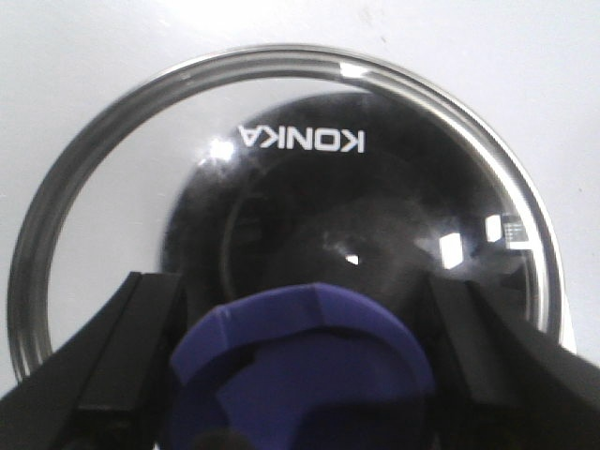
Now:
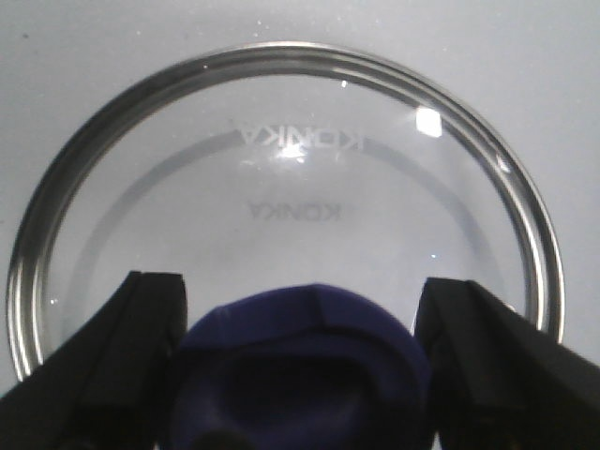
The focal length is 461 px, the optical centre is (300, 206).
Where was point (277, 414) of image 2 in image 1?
moved
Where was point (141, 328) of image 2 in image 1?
on the gripper
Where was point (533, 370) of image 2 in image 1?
on the gripper
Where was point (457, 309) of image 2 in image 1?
on the gripper
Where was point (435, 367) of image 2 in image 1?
on the gripper
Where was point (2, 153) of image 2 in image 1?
out of view
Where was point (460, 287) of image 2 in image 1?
on the gripper
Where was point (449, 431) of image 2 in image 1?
on the gripper
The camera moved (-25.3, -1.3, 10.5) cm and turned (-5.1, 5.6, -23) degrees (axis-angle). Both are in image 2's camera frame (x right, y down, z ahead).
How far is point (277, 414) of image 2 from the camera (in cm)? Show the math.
Match in image 1: it moved, so can't triangulate
Depth by eye ~ 8.9 cm
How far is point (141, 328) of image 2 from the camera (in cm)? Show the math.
Match in image 1: it moves with the camera, so can't triangulate
Depth by eye ~ 9.1 cm
